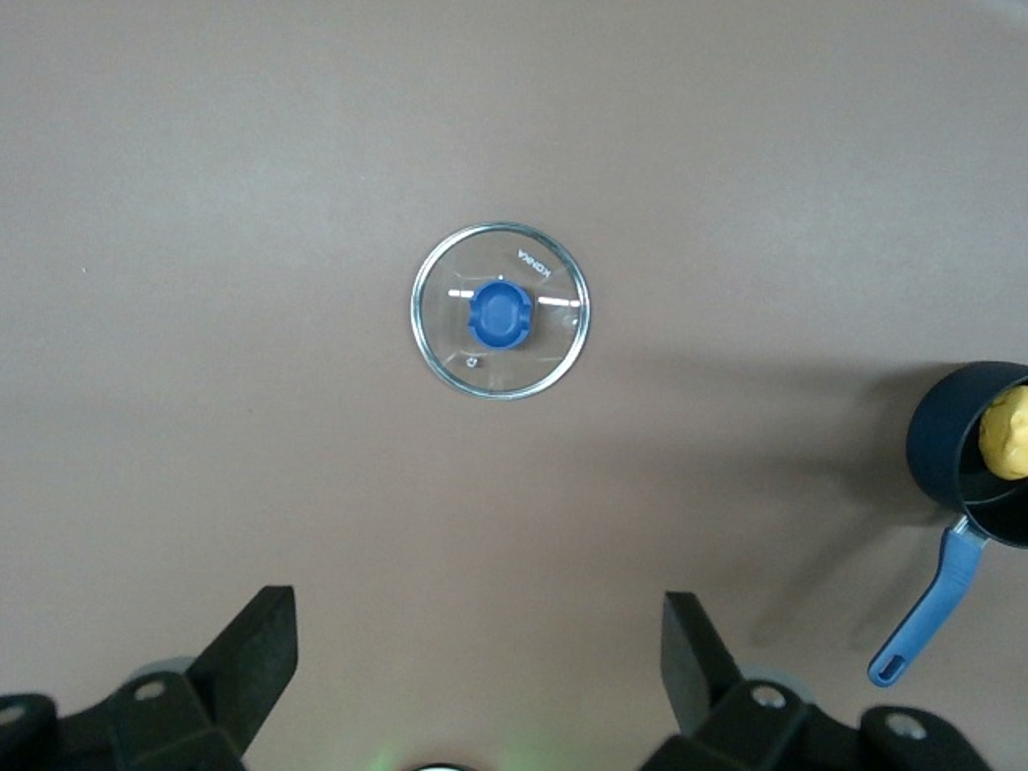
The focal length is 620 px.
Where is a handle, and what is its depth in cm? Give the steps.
Pixel: (961, 546)
Edges: (885, 686), (975, 527)
Size in the image = √((975 − 885)² + (686 − 527)²) = 183 px
Actual size ≈ 17.4 cm
Depth = focal length × actual size ÷ size in the image = 620 × 17.4 ÷ 183 = 59.0 cm
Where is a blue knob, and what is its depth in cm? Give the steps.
Pixel: (501, 305)
Edges: (501, 280), (501, 349)
Size in the image = 349 − 280 = 69 px
Actual size ≈ 6.1 cm
Depth = focal length × actual size ÷ size in the image = 620 × 6.1 ÷ 69 = 54.8 cm
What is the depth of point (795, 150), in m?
0.586
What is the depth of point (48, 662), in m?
0.677
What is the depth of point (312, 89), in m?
0.571
